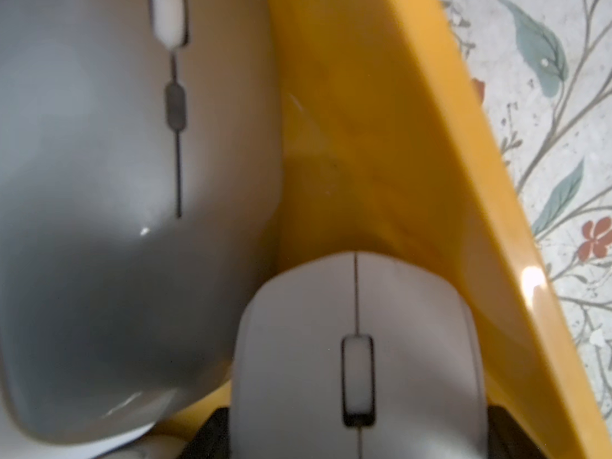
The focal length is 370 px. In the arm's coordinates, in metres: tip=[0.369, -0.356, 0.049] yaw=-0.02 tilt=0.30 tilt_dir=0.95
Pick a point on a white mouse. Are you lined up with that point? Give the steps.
White mouse: pixel (360, 405)
Where the gripper would land: (354, 426)
Error right in the image ~ -0.002 m
Error up in the image ~ 0.019 m
Image right, in the arm's axes = (cos(yaw), sin(yaw)) = (cos(-0.02), sin(-0.02)) = (1.000, -0.020)
Image up, in the arm's axes = (-sin(yaw), cos(yaw)) = (0.020, 1.000)
Move = error right * image right + error up * image up = -0.002 * (1.000, -0.020) + 0.019 * (0.020, 1.000) = (-0.002, 0.019) m
Goal = tip + move = (0.369, -0.356) + (-0.002, 0.019) = (0.367, -0.337) m
Length of the move = sqrt((-0.002)**2 + 0.019**2) = 0.019 m
Lined up (within 0.02 m)? 0.019 < 0.02, so yes
